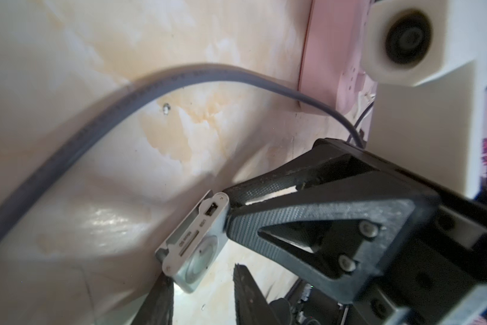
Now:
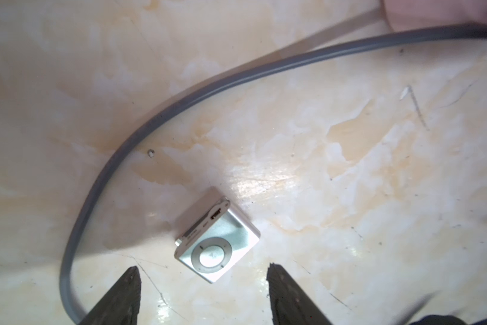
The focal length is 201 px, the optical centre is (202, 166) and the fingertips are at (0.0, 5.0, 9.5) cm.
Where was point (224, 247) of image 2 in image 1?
[213, 246]
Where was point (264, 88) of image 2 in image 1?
[253, 97]
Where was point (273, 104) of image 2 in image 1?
[253, 113]
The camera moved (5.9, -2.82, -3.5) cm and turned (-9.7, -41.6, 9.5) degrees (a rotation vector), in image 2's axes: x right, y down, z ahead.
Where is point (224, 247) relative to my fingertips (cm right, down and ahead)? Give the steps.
In image 1: (213, 246)
Lens distortion: small
Corrected for the turn = (213, 246) rotated by (9.7, 41.6, -9.5) degrees = (411, 213)
Shift in x = 411 − 224 = 187 px
Pixels from centre = 411 − 202 = 209 px
Depth = (focal length × move right − pixels from centre × move ahead) ÷ shift = (201 × 5.9 − 209 × (-3.5)) ÷ 187 = (1185.9 − (-731.5)) ÷ 187 = 1917.4 ÷ 187 = 10.3 cm
Right of the camera ≈ 1.1 cm
Down from the camera ≈ 3.9 cm
Offset = (right, down, depth) − fingertips = (1.1, 3.9, 10.3) − (0.0, 5.0, 9.5) = (1.1, -1.1, 0.8) cm
Would closing now pinch that exact spot? maybe
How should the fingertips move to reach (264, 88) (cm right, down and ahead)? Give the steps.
In image 1: (253, 97)
Lens distortion: small
Corrected for the turn = (253, 97) rotated by (9.7, 41.6, -9.5) degrees = (489, -49)
Shift in x = 489 − 264 = 225 px
Pixels from centre = 489 − 202 = 287 px
Depth = (focal length × move right − pixels from centre × move ahead) ÷ shift = (201 × 5.9 − 287 × (-3.5)) ÷ 225 = (1185.9 − (-1004.5)) ÷ 225 = 2190.4 ÷ 225 = 9.7 cm
Right of the camera ≈ 3.0 cm
Down from the camera ≈ -3.5 cm
Offset = (right, down, depth) − fingertips = (3.0, -3.5, 9.7) − (0.0, 5.0, 9.5) = (3.0, -8.5, 0.2) cm
Would closing now pinch that exact spot? no
